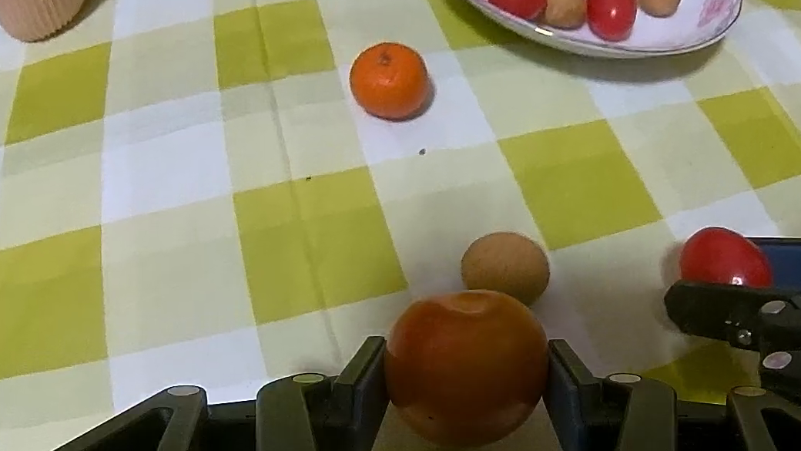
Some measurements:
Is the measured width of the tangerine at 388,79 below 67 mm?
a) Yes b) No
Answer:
a
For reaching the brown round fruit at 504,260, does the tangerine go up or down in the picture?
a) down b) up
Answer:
a
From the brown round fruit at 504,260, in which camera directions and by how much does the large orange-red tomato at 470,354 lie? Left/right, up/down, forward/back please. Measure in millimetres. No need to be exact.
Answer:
left 11 mm, then down 16 mm, then back 67 mm
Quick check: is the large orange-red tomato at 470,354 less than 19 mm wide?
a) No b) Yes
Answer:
a
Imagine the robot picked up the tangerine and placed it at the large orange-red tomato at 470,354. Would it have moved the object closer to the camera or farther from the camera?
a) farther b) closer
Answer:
b
